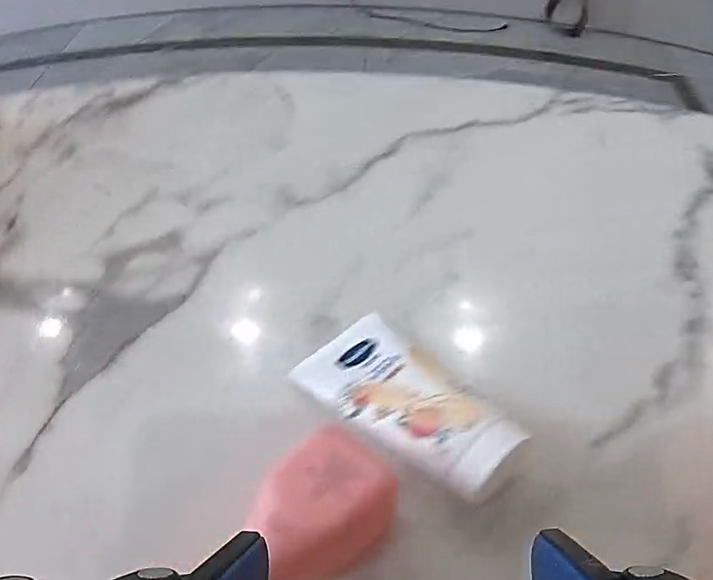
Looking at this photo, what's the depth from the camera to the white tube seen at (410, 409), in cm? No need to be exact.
29
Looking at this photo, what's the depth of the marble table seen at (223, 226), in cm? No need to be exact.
41
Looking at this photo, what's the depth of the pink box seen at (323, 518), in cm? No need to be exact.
23
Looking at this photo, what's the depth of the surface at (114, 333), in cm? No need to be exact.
35
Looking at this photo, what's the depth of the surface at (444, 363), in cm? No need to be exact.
34
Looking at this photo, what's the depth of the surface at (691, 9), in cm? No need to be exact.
152
